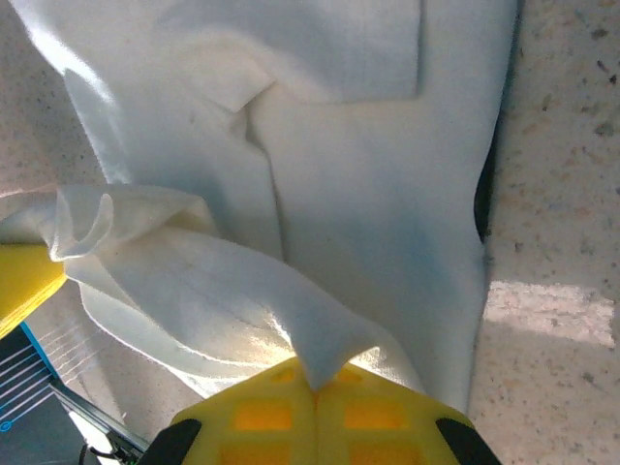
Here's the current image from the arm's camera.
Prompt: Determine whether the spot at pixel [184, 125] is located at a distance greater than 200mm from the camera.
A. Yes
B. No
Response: B

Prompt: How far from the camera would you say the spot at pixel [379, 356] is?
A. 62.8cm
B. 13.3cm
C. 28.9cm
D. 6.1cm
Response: B

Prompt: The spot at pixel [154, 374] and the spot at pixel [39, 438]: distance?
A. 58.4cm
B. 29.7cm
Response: A

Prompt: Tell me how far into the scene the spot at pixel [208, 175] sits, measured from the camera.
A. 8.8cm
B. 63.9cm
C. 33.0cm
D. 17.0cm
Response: D

